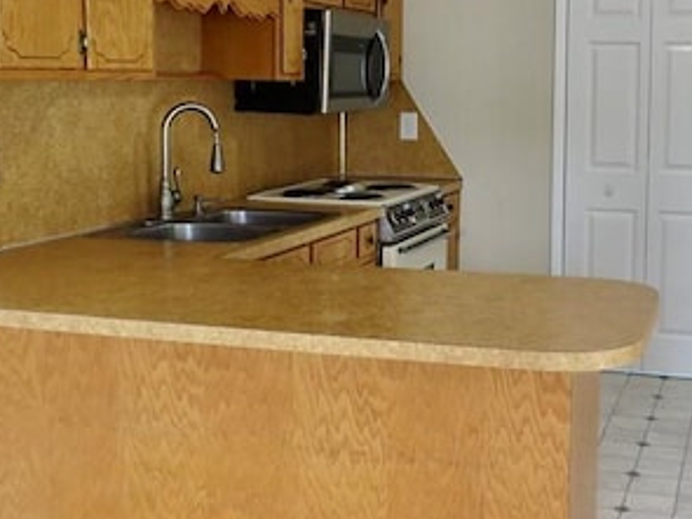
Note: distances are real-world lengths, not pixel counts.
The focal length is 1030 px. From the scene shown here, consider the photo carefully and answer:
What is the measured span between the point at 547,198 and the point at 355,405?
2923mm

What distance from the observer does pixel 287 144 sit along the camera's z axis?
15.6 ft

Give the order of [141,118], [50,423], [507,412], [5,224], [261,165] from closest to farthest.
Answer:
1. [507,412]
2. [50,423]
3. [5,224]
4. [141,118]
5. [261,165]

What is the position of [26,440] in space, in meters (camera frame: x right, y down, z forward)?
(-0.75, 0.43, 2.61)

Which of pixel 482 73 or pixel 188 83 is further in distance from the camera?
pixel 482 73

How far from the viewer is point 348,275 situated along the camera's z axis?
265cm

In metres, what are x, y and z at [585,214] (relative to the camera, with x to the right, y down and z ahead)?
(1.16, -0.21, 4.91)

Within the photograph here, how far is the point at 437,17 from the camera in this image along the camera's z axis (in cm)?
506

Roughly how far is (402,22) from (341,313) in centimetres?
317

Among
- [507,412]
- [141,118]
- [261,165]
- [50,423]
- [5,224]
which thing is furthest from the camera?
[261,165]

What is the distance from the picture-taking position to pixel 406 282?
2.57 metres

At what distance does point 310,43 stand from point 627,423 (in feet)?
6.62

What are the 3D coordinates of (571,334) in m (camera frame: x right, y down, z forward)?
(0.46, 0.15, 2.05)

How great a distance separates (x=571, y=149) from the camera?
4.88m

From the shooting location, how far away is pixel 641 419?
424 centimetres

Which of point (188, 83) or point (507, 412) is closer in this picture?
point (507, 412)

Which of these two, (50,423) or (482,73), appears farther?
(482,73)

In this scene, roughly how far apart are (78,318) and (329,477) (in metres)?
0.64

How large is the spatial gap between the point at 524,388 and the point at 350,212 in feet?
6.26

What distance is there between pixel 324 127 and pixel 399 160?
43cm

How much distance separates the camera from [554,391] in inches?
82.6

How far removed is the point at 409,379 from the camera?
2.22 m

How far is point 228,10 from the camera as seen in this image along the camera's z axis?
11.7 ft
